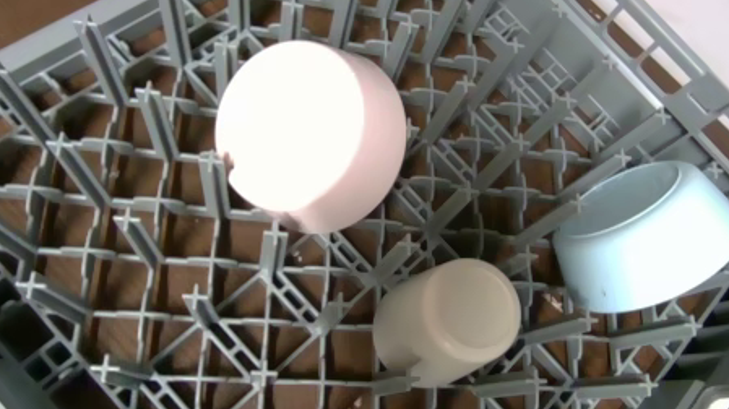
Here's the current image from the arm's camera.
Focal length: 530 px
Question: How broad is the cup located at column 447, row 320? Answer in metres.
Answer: 0.057 m

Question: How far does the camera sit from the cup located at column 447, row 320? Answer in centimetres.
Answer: 27.4 cm

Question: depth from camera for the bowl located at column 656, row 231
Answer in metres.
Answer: 0.301 m

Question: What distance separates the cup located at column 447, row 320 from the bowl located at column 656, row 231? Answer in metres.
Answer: 0.135 m

